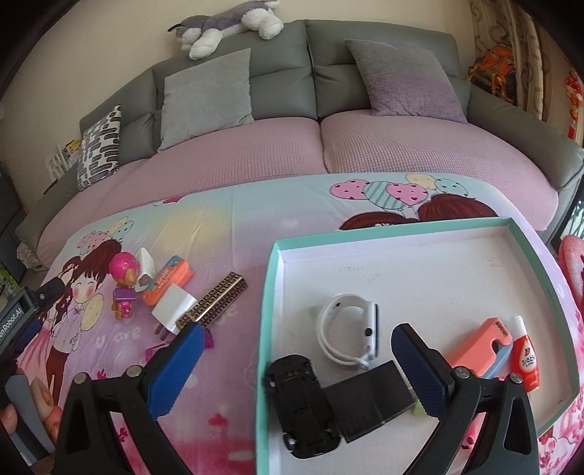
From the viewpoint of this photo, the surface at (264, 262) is 24 centimetres away.
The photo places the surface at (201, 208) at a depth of 33 centimetres.
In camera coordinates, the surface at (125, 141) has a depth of 78 centimetres.
